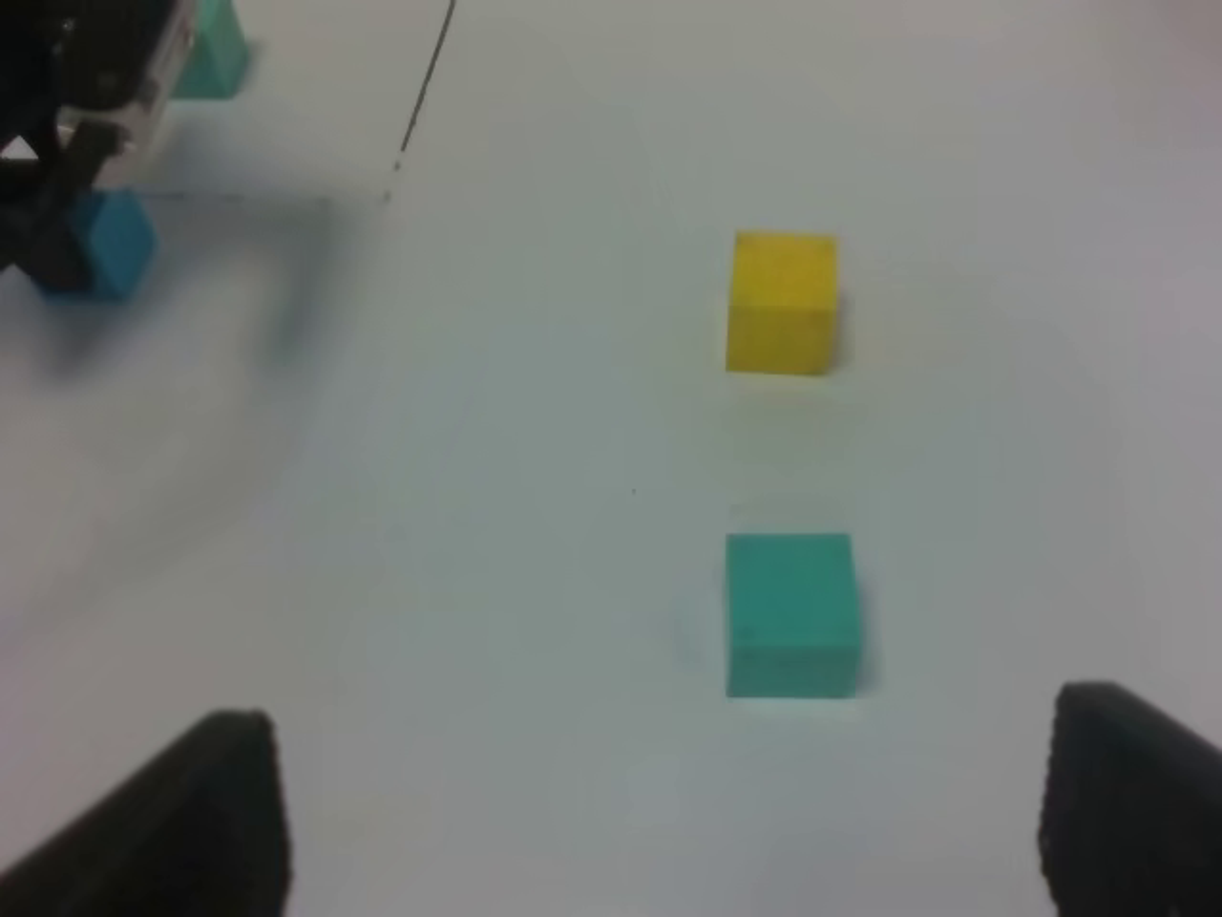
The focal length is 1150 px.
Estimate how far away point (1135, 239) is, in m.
0.50
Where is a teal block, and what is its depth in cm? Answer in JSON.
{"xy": [791, 614], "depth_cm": 35.9}
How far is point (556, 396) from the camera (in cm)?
46.5
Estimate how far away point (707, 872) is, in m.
0.34
